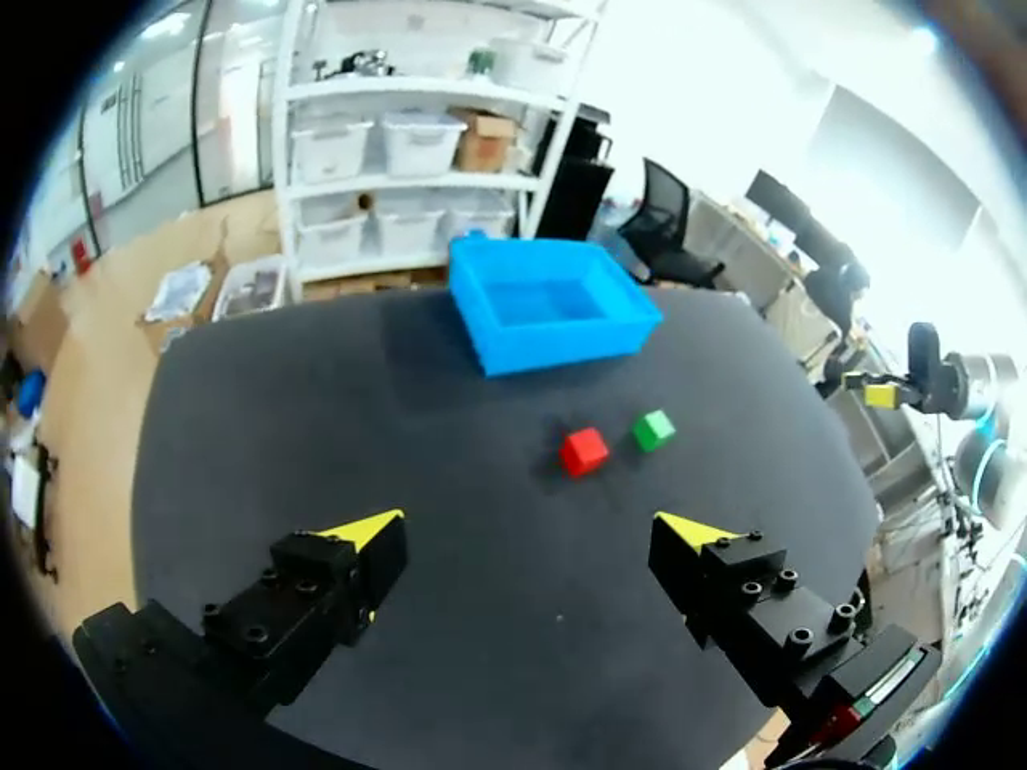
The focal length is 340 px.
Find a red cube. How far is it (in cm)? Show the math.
Position in the image: (583, 453)
Opposite edges: (562, 461), (602, 441)
Apparent size = √((602 − 562)² + (461 − 441)²) = 45 px
True size ≈ 4.2 cm
Distance from the camera = focal length × true size ÷ apparent size = 340 × 4.2 ÷ 45 = 31.7 cm
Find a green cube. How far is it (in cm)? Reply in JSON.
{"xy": [653, 429], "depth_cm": 33.8}
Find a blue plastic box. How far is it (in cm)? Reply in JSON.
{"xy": [543, 303], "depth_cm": 45.4}
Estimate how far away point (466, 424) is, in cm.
31.2
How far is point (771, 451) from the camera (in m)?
0.42
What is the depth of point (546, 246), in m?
0.43
